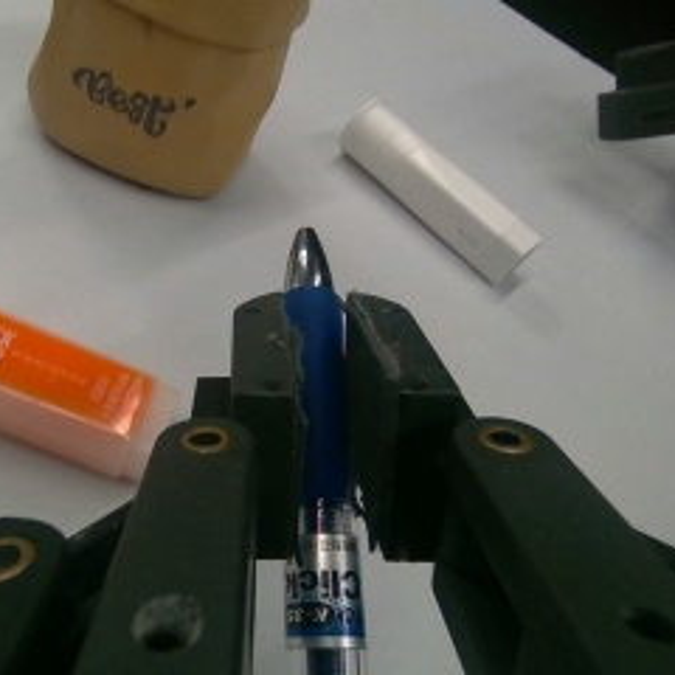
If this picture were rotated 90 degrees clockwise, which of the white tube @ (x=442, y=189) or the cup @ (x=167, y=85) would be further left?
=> the white tube
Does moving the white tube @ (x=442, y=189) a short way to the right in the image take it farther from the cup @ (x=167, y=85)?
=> yes
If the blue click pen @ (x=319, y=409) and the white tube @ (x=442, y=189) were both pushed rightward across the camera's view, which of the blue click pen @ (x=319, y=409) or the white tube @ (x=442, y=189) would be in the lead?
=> the white tube
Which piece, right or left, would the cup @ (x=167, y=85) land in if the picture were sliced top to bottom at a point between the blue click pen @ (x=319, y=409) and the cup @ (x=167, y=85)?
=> left
